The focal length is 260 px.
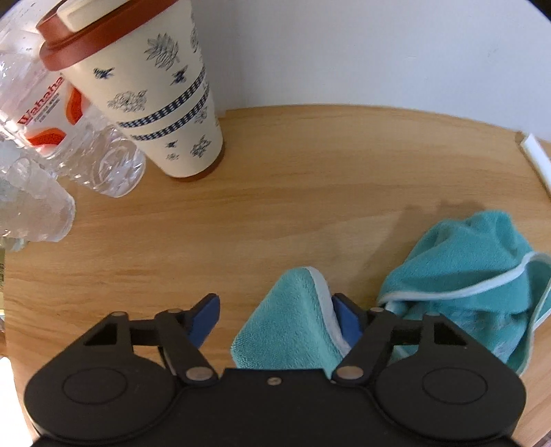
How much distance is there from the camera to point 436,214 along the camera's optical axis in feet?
0.682

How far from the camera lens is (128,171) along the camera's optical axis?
21.1 cm

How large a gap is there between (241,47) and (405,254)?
22.4 centimetres

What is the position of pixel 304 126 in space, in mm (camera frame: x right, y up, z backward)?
(26, 102, -231)

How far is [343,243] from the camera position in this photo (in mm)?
207

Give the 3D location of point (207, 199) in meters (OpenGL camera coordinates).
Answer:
(-0.063, 0.030, -0.222)

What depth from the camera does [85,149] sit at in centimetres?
15.4

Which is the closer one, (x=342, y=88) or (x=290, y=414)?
(x=290, y=414)

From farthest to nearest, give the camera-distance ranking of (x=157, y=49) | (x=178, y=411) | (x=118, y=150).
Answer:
(x=118, y=150) → (x=157, y=49) → (x=178, y=411)

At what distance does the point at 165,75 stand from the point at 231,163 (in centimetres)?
12.2

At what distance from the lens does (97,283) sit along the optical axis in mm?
210

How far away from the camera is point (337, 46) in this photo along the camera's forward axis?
0.549ft

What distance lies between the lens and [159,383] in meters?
0.050

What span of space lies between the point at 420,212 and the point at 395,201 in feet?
0.090

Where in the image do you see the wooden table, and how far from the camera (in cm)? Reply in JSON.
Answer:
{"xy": [275, 193], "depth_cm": 21.9}

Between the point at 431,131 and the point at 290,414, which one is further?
the point at 431,131

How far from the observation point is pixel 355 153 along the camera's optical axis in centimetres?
22.3

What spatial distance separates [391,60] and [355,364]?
0.775 ft
